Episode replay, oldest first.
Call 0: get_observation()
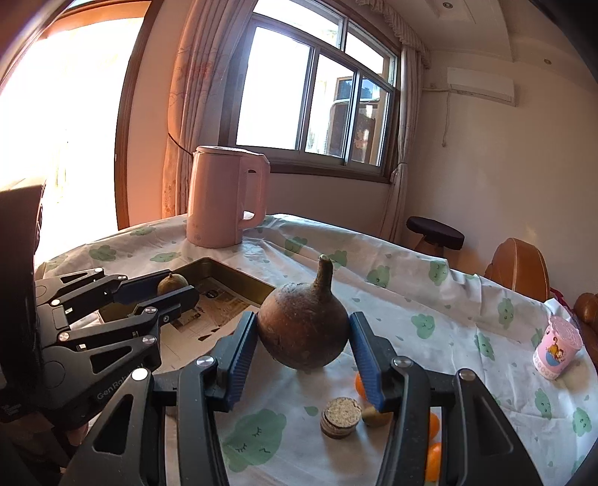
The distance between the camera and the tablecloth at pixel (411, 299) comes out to 382 millimeters.
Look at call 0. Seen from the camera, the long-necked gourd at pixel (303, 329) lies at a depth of 98 millimeters.
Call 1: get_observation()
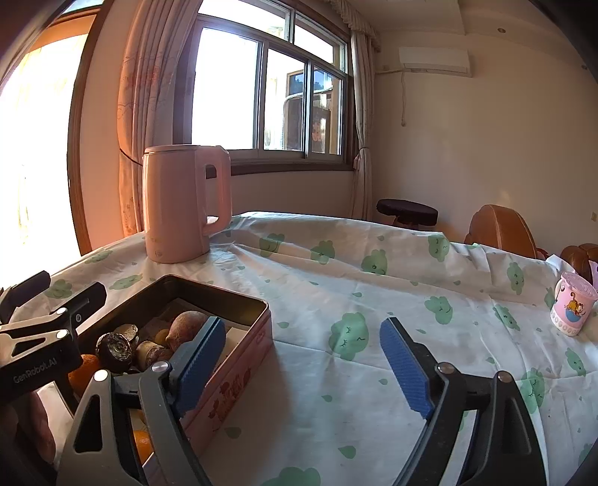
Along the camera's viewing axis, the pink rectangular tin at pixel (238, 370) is 158 millimeters out.
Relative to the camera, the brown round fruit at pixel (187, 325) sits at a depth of 173 millimeters.
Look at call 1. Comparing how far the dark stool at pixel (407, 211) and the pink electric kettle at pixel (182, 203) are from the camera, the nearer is the pink electric kettle.
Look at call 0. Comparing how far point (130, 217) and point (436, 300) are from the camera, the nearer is point (436, 300).
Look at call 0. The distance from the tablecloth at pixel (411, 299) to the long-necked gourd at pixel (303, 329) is 351 millimeters.
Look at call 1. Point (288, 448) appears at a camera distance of 121 millimeters.
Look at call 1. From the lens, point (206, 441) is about 114 millimeters away.
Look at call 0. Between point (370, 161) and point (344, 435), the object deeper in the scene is point (370, 161).
